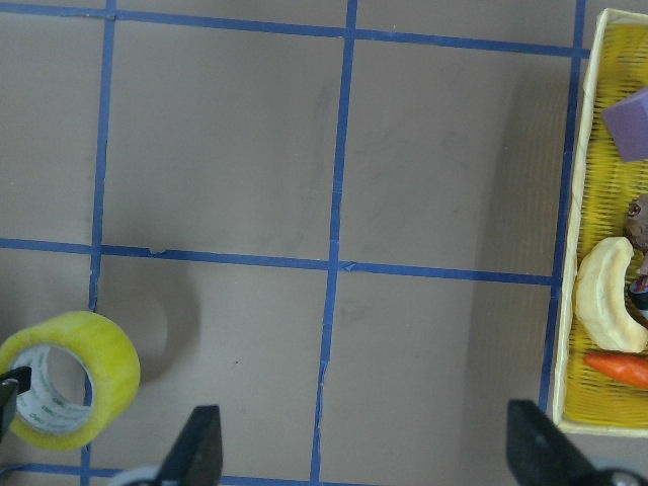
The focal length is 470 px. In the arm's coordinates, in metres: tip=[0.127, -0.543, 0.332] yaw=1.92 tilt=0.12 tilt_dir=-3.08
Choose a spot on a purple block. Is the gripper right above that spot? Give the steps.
Purple block: at (626, 116)
Going straight down, the gripper lands at: (330, 303)
Error right in the picture ≈ 0.283 m
Error up in the picture ≈ 0.174 m
Picture right, in the arm's axes = (cos(yaw), sin(yaw)) = (cos(1.92), sin(1.92)) = (-0.342, 0.940)
Picture up, in the arm's axes = (-sin(yaw), cos(yaw)) = (-0.940, -0.342)
Move = error right × picture right + error up × picture up = 0.283 × (-0.342, 0.940) + 0.174 × (-0.940, -0.342) = (-0.260, 0.207) m
New position = tip + move = (0.127, -0.543) + (-0.260, 0.207) = (-0.133, -0.336) m
Distance to move = √((-0.260)² + 0.207²) = 0.332 m
Lined up (within 0.02 m)? 0.332 ≥ 0.02, so no
